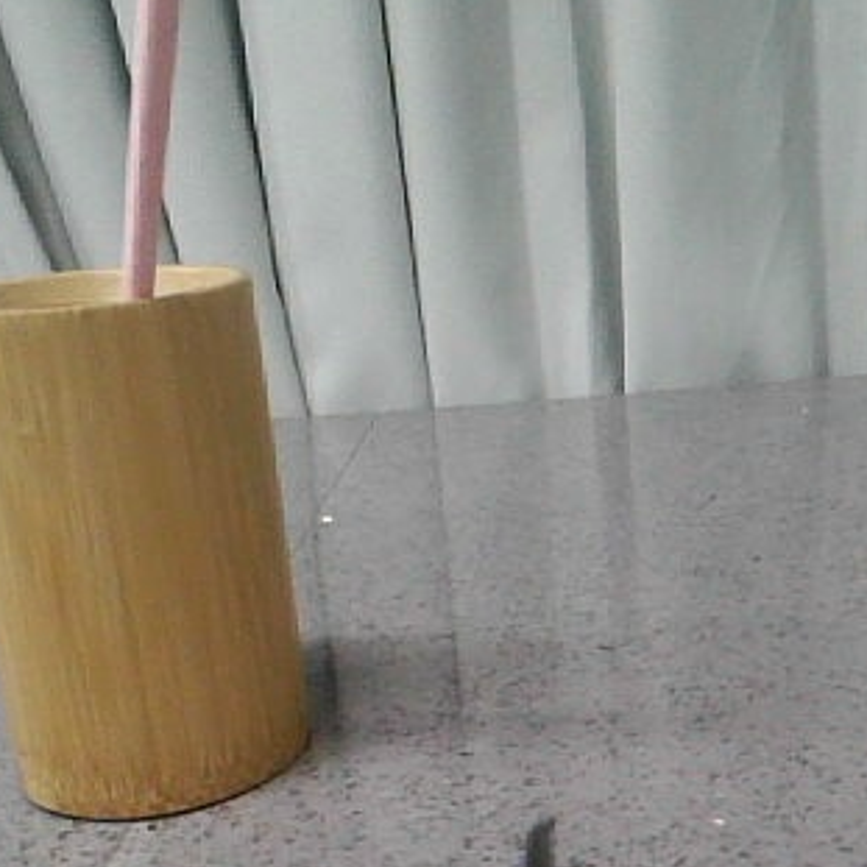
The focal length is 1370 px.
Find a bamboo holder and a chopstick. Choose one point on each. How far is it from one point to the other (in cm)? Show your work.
Bamboo holder: at (126, 542), depth: about 32.7 cm
Chopstick: at (149, 132), depth: about 29.2 cm
Difference in the image plane: about 8.6 cm
Depth difference = 32.7 - 29.2 = 3.5 cm
Distance = sqrt(difference in the image plane^2 + depth difference^2) = sqrt(8.6^2 + 3.5^2) = 9.3 cm
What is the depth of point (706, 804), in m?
0.34
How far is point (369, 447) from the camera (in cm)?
70.0
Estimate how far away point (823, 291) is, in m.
0.73
